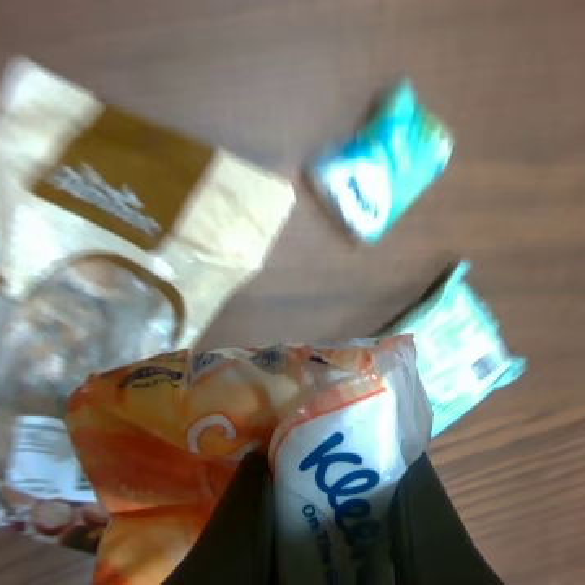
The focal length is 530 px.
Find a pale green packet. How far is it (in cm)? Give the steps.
Pixel: (467, 363)
Opposite edges: (423, 299), (480, 401)
Span in the image = √((480 − 423)² + (401 − 299)²) = 117 px
Actual span ≈ 6.9 cm
Distance = focal length × actual span / span in the image = 530 × 6.9 / 117 = 31.3 cm
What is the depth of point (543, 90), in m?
0.331
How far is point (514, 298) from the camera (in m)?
0.338
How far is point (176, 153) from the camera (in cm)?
26.6
